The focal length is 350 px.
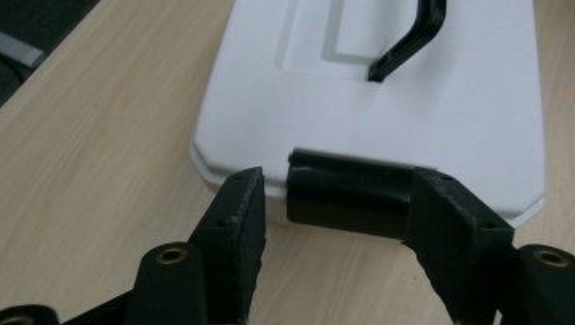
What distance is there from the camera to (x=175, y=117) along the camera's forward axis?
0.352m

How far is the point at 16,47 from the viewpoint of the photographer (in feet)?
4.158

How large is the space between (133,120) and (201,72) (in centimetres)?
8.3

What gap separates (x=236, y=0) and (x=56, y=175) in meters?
0.250

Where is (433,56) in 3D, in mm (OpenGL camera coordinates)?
(79, 57, -184)

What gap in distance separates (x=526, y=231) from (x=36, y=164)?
0.452 meters

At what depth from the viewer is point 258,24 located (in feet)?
0.662

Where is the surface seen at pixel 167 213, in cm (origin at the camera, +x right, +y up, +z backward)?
(-10.6, -4.6, -31.3)

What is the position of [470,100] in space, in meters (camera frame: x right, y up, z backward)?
(0.093, 0.032, -0.173)

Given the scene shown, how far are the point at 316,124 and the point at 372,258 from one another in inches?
6.24

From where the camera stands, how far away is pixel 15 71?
4.130 feet

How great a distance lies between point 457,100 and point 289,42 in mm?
98

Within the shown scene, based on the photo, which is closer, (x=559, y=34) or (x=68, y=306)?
(x=68, y=306)

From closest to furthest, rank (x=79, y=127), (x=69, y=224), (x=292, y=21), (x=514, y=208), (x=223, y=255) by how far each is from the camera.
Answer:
(x=223, y=255) < (x=514, y=208) < (x=292, y=21) < (x=69, y=224) < (x=79, y=127)

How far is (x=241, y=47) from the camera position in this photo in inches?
7.72

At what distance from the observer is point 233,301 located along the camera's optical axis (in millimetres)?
75

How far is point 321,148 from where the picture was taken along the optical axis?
0.169m

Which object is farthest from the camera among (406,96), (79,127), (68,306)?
(79,127)

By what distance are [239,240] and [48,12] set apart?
65.63 inches

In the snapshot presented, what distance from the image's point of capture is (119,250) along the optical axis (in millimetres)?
303

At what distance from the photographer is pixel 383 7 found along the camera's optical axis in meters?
0.201

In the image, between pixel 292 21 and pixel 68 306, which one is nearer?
pixel 292 21

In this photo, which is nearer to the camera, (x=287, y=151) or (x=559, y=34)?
(x=287, y=151)
